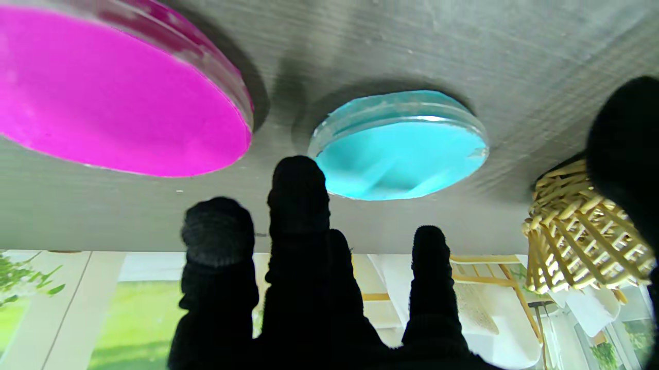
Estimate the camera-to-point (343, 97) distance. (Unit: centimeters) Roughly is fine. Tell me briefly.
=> That's 12 centimetres.
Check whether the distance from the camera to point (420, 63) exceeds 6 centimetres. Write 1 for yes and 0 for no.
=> 1
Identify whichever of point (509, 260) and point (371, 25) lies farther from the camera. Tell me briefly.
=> That would be point (509, 260).
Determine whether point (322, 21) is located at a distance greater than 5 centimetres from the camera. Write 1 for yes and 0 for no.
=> 1
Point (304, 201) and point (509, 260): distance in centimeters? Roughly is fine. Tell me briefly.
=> Roughly 69 centimetres in a straight line.
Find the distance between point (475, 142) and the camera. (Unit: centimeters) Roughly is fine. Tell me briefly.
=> 13 centimetres from the camera.
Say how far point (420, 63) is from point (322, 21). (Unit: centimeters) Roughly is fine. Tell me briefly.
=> Approximately 4 centimetres.
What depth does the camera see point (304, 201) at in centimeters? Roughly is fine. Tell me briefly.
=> It's about 8 centimetres away.
